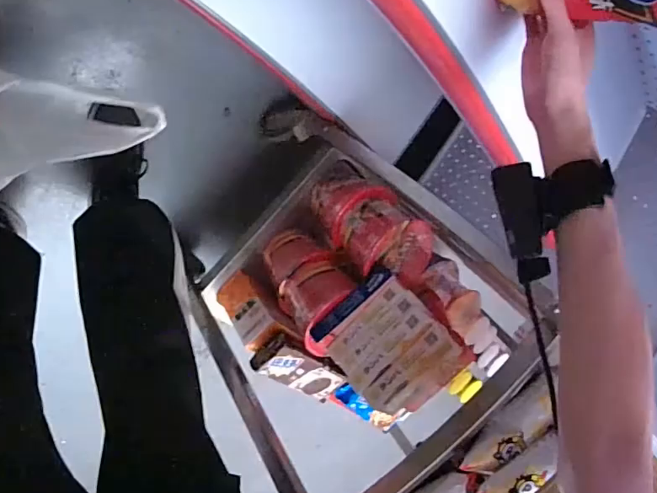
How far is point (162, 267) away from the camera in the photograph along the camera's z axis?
77.7 cm

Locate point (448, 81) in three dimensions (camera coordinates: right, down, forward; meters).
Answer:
(0.122, -0.150, 0.467)

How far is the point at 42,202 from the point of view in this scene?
859 millimetres

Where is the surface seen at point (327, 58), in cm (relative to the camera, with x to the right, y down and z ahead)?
(1.2, -29.4, 78.8)

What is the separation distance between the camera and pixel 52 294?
709 mm

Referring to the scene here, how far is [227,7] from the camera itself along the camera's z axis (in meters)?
0.673

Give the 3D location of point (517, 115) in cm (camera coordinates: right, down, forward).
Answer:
(20.6, -13.0, 50.5)

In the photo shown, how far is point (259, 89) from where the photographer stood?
0.985 m

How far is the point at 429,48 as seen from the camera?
16.85 inches

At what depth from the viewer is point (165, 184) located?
93.7 centimetres

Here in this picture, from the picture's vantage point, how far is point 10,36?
672 millimetres

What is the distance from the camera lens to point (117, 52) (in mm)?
790
